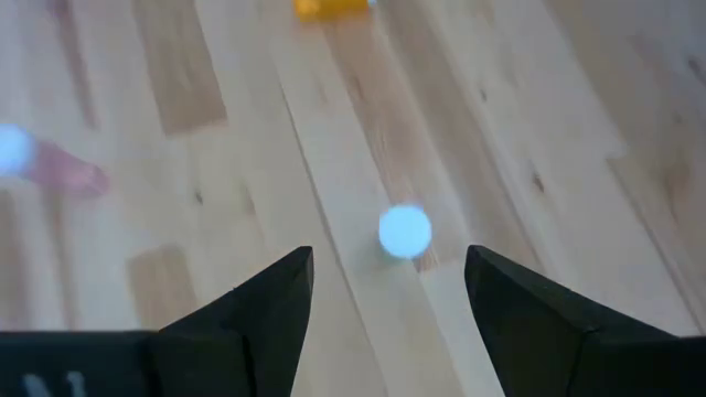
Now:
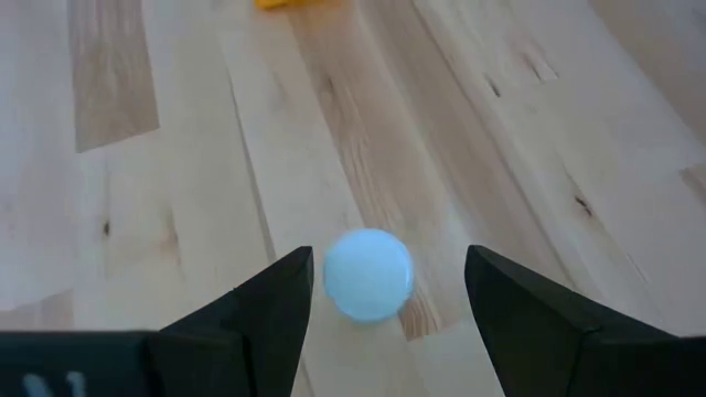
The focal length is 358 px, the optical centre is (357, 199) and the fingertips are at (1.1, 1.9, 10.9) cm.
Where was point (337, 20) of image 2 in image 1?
[361, 32]
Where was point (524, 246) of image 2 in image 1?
[499, 218]
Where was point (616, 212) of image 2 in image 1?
[560, 188]
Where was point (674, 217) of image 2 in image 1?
[598, 193]
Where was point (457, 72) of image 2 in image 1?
[455, 78]
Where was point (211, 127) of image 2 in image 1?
[269, 120]
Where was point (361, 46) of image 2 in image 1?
[381, 56]
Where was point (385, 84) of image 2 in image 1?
[400, 87]
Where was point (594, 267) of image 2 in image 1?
[546, 235]
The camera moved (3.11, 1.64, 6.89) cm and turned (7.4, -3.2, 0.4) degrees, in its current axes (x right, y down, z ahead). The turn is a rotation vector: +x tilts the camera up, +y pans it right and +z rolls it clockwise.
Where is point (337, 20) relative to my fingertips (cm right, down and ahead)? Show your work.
Same point in image 1: (361, 32)
Lens distortion: small
Corrected for the turn = (361, 32) rotated by (-7.4, 3.2, -0.4) degrees = (379, 85)
Parallax in y = 85 - 20 = 65 px
Pixels from centre = 85 - 199 = -114 px
Depth = (focal length * move down - pixels from centre * move ahead) / parallax = (358 * 1.64 - (-114) * 6.89) / 65 = (587.12 - (-785.46)) / 65 = 1372.58 / 65 = 21.1 cm
Right of the camera ~ -1.2 cm
Down from the camera ~ -10.7 cm
Offset = (right, down, depth) - fingertips = (-1.2, -10.7, 21.1) - (1.1, 1.9, 10.9) = (-2.3, -12.6, 10.2) cm
Is that point where the fingertips would close? no
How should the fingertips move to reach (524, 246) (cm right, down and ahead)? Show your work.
Same point in image 1: (499, 218)
Lens distortion: small, but the shift is too small to rely on once the turn is undone
Depth by eye ~ 16.6 cm
Right of the camera = (x - centre x) * depth / focal length = (524 - 357) * 16.6 / 358 = 7.7 cm
Down from the camera = (y - centre y) * depth / focal length = (246 - 199) * 16.6 / 358 = 2.2 cm
Offset = (right, down, depth) - fingertips = (7.7, 2.2, 16.6) - (1.1, 1.9, 10.9) = (6.6, 0.3, 5.7) cm
Is that point where the fingertips would close? no
